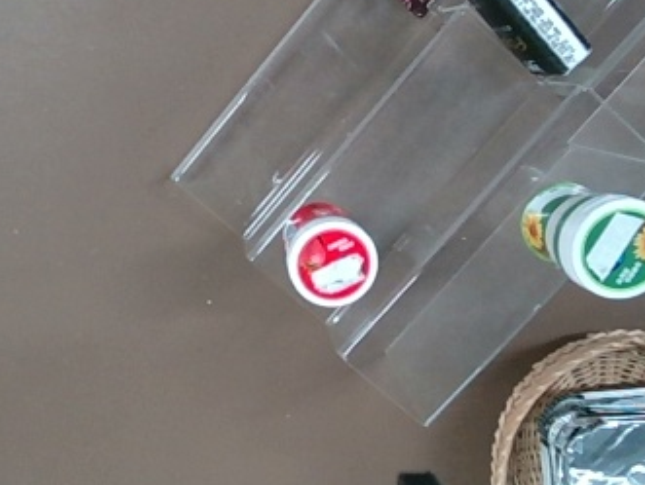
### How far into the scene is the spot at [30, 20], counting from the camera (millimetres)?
569 mm or so.

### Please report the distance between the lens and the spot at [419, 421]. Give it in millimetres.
640 mm.

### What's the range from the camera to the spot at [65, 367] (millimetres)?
Depth: 633 mm.

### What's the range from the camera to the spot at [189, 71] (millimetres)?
It's about 590 mm away.

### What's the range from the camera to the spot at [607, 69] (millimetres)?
Roughly 584 mm from the viewpoint.

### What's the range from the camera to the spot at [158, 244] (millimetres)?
The spot at [158, 244] sits about 618 mm away.

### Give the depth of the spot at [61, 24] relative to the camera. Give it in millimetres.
I'd estimate 572 mm.

